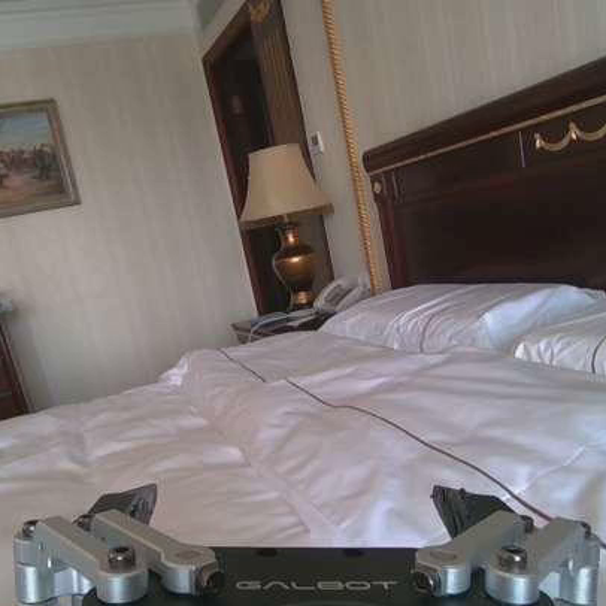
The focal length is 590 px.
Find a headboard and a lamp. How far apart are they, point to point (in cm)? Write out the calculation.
Headboard: pixel (600, 178), depth ≈ 140.8 cm
Lamp: pixel (285, 194), depth ≈ 251.0 cm
Difference in the image plane ≈ 78.1 cm
Depth difference = 251.0 - 140.8 = 110.2 cm
Distance = √(difference in the image plane² + depth difference²) = √(78.1² + 110.2²) = 135.1 cm
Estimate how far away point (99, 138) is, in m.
3.575
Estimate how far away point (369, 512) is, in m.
0.670
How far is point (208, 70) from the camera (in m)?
3.665
